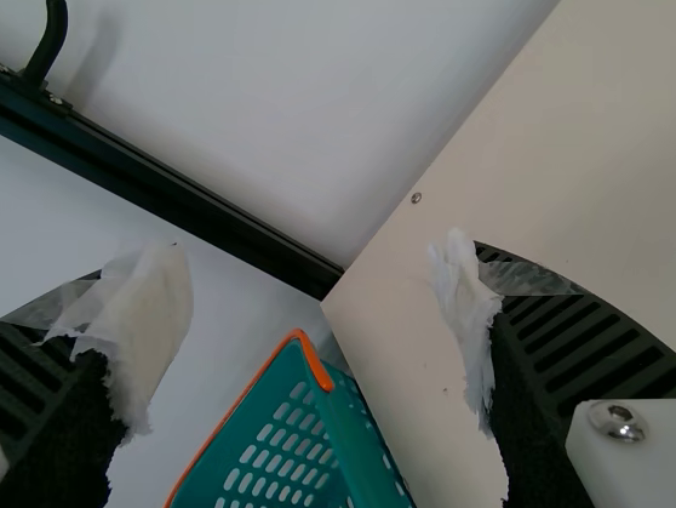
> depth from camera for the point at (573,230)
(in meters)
0.360 metres
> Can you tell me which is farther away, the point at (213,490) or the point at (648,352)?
the point at (213,490)
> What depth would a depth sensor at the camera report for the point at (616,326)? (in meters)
0.087 metres
